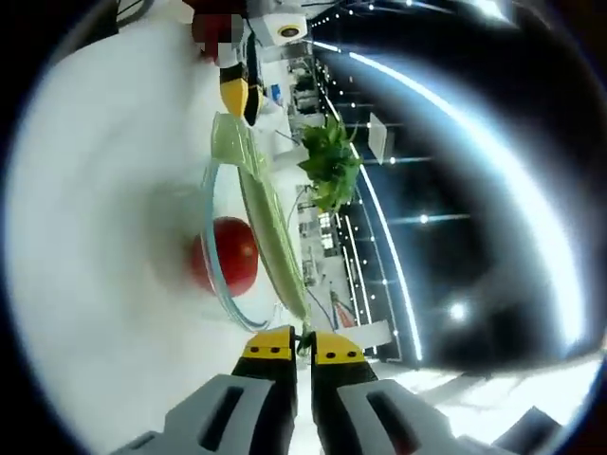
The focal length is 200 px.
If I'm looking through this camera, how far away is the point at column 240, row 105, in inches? ~6.7 inches
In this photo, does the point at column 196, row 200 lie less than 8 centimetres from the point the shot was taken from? No
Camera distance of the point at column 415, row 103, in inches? ~101.3 inches
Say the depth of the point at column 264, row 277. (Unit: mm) ~399 millimetres
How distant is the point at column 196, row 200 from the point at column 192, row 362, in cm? ~16.2 centimetres
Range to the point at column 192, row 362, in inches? ~4.9 inches
